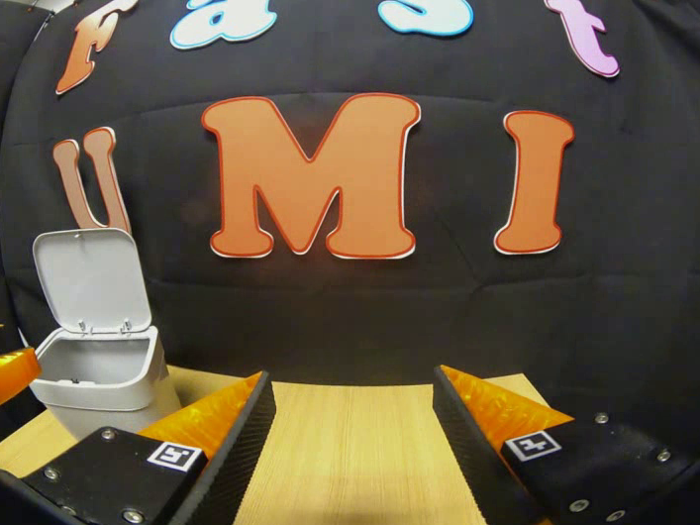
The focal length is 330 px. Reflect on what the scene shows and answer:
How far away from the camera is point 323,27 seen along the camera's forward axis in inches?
16.01

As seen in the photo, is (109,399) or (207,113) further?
(207,113)

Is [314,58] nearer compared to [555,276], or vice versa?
[314,58]

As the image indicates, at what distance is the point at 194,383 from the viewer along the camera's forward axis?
2.206 ft

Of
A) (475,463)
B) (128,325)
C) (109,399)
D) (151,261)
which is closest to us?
(475,463)

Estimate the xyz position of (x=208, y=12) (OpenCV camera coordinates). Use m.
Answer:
(-0.269, -0.535, 0.386)

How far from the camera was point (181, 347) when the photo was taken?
66.2 centimetres

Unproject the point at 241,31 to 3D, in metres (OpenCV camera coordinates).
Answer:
(-0.192, -0.462, 0.406)

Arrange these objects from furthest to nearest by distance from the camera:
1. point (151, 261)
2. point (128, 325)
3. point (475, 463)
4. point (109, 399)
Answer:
1. point (151, 261)
2. point (128, 325)
3. point (109, 399)
4. point (475, 463)

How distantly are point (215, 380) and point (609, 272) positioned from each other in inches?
38.65

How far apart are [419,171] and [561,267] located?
14.99 inches

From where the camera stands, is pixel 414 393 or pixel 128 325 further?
pixel 414 393

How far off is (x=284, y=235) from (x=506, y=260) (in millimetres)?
410

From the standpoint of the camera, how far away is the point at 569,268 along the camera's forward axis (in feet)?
1.86

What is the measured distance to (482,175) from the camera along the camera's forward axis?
1.647ft

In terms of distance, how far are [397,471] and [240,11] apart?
0.99 m

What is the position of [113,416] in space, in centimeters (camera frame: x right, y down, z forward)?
(-29.7, 23.3, 28.2)

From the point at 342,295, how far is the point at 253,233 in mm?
201

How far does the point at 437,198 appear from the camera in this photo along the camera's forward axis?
517mm

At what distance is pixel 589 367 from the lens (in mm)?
676

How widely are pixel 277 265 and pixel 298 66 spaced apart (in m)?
0.39

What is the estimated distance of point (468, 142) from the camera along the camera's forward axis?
48.1 cm

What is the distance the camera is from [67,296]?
37.7cm
